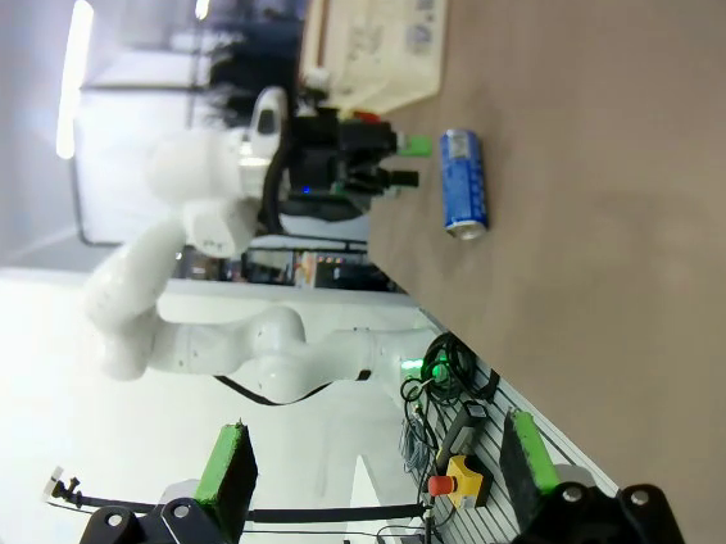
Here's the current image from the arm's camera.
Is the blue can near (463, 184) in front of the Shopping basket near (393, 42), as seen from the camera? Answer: Yes
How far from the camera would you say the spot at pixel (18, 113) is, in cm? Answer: 175.8 cm
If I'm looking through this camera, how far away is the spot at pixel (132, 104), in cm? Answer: 191.6 cm
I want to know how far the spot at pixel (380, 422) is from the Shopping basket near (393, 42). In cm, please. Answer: 164.9 cm
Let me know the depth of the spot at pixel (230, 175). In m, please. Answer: 0.543 m
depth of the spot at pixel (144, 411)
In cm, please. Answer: 172.8 cm
